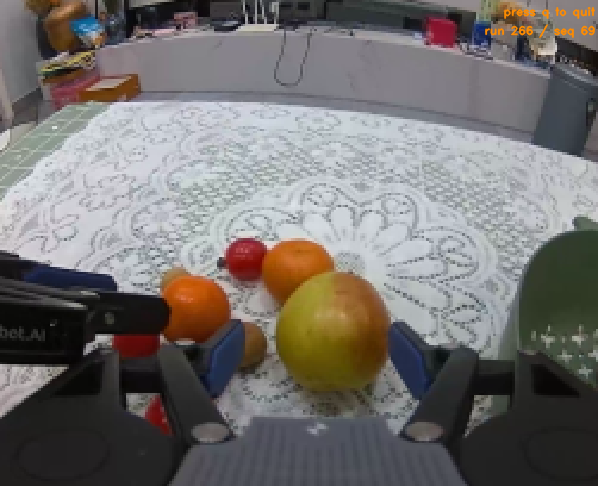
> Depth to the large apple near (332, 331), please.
about 16.6 centimeters
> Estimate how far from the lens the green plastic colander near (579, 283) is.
about 19.4 centimeters
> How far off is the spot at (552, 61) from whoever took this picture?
about 127.7 centimeters
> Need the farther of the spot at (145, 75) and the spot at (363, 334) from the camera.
the spot at (145, 75)
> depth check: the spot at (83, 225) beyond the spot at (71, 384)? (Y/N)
Y
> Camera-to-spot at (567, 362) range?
about 19.8 centimeters
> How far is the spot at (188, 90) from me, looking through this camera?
about 175.4 centimeters
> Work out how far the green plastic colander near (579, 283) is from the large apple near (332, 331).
about 18.0 centimeters
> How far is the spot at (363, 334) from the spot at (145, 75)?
about 206.0 centimeters
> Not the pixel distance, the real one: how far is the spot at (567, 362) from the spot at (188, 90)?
about 195.8 centimeters
